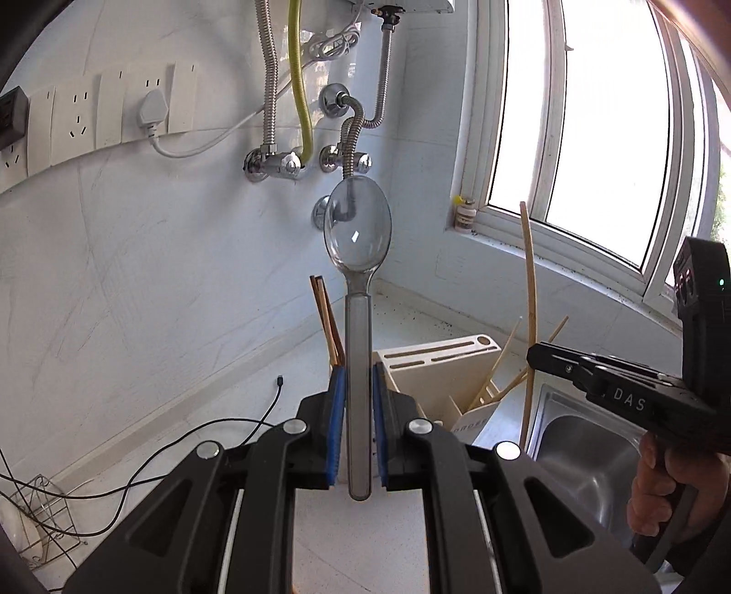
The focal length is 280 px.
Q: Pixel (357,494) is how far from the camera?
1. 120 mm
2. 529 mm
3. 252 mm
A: 1
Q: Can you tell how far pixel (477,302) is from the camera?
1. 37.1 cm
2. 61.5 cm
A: 2
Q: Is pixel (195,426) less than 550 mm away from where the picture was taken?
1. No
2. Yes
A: 2
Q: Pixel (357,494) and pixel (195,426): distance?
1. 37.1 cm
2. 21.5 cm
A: 1
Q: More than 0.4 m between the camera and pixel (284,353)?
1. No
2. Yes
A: 2
